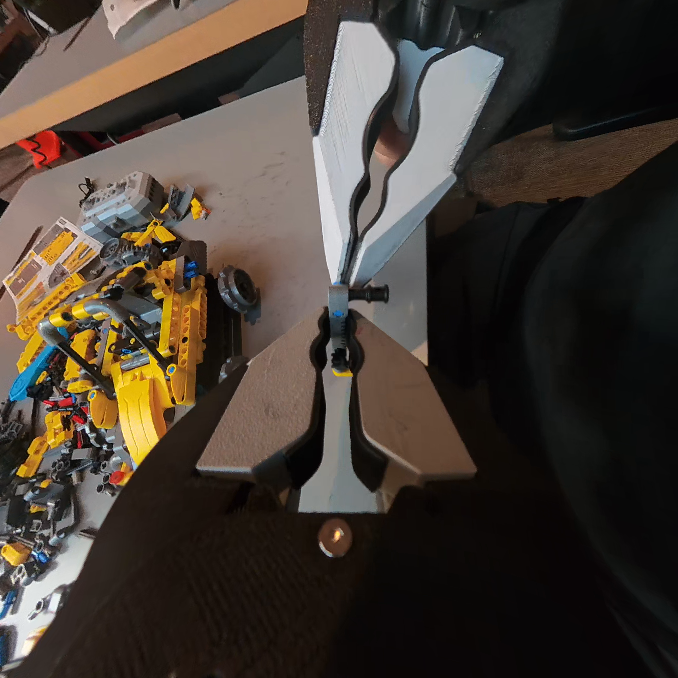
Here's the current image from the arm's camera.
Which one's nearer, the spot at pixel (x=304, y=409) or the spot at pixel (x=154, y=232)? the spot at pixel (x=304, y=409)
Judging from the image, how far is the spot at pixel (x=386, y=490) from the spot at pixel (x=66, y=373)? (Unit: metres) 0.349 m
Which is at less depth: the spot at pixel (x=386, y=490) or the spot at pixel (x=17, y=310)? the spot at pixel (x=386, y=490)
